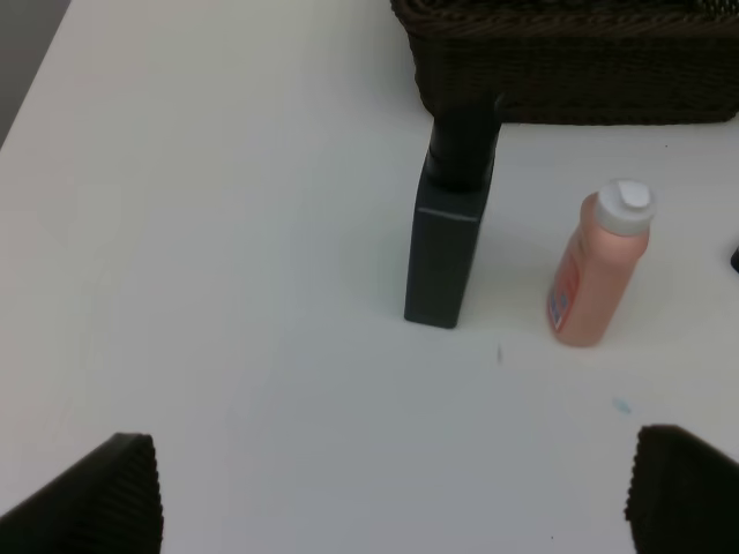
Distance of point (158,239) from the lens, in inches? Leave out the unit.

19

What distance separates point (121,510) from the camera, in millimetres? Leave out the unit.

95

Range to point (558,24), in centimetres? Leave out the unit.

45

